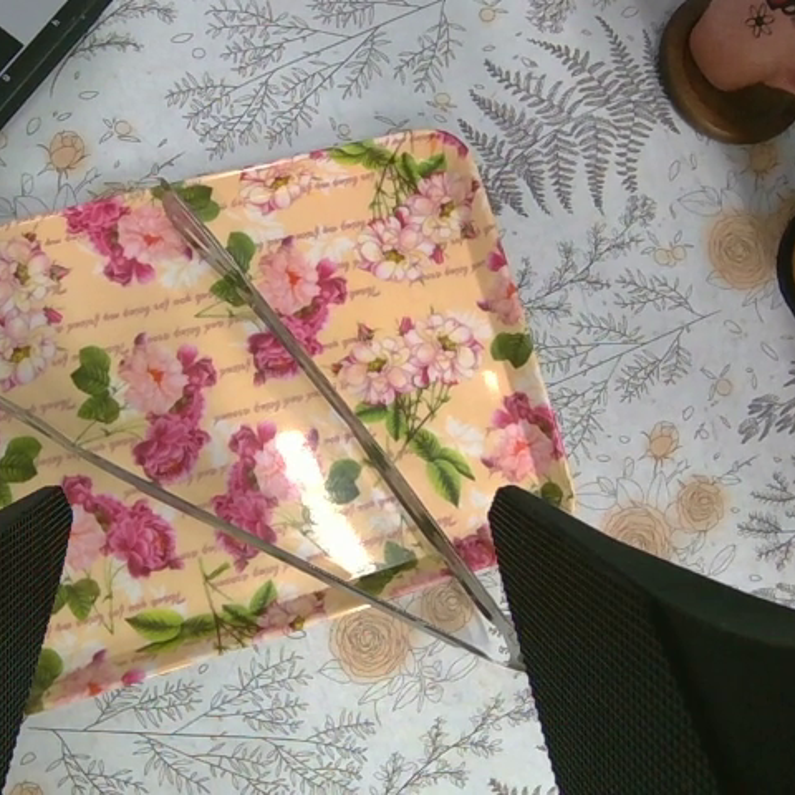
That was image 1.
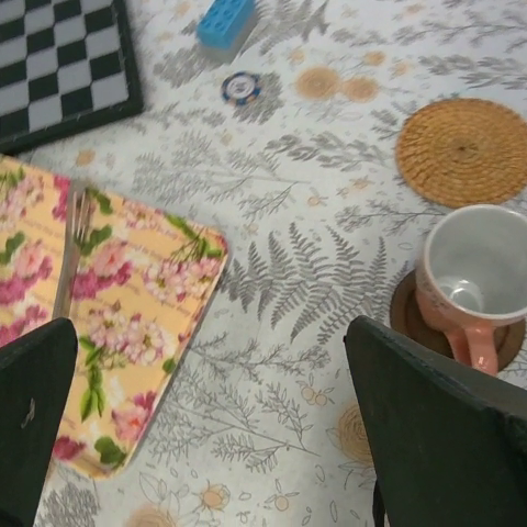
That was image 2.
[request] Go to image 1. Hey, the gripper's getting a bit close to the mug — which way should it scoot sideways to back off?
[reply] left
